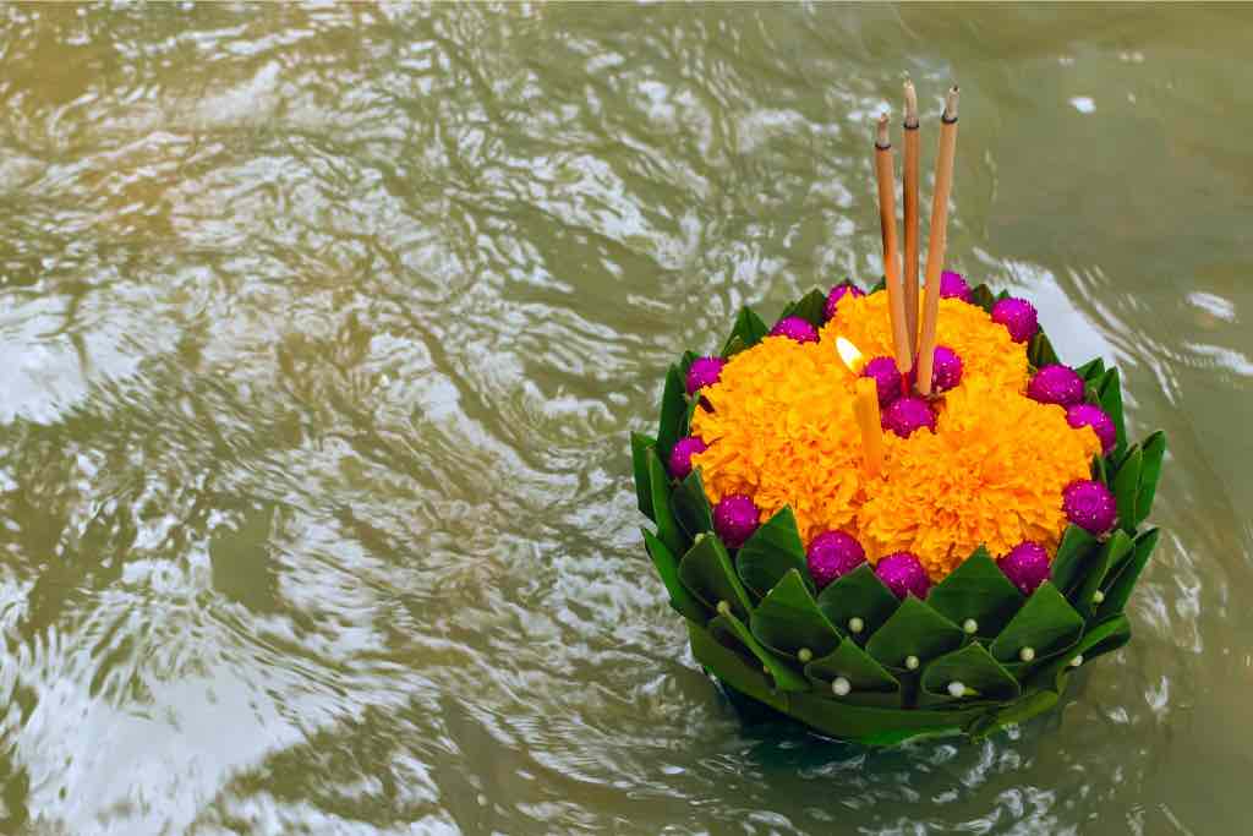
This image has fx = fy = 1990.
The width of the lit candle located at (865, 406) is 0.9 cm.
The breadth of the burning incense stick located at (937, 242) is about 0.7 cm.
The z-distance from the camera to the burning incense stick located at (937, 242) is 74.4 cm.
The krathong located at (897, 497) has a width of 20.0 cm.
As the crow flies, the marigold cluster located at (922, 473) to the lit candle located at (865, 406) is 3.7 cm.
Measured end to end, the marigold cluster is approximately 15.0 cm.
